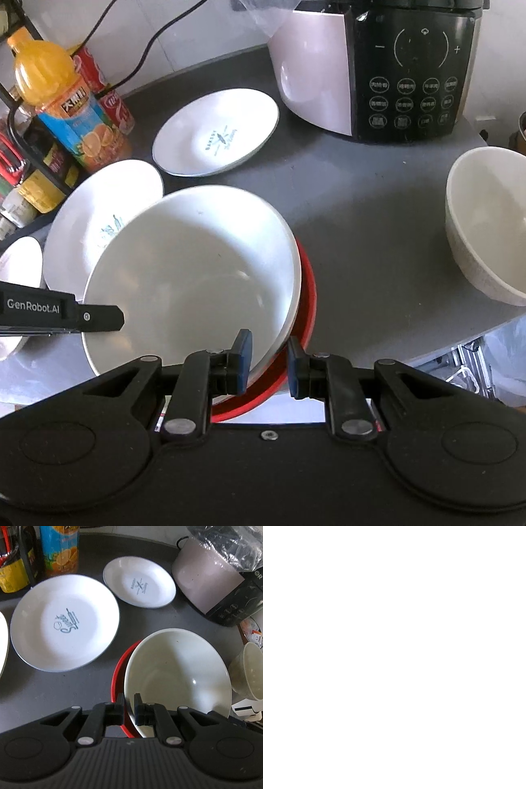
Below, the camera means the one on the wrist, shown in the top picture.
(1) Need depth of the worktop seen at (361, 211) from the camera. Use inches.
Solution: 11.9 in
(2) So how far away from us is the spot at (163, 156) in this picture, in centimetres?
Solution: 37.6 cm
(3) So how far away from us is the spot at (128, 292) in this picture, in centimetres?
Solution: 19.6 cm
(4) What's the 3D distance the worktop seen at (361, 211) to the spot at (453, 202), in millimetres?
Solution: 109 mm
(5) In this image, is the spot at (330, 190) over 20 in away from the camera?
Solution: no
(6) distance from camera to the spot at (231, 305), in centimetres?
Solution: 20.8 cm
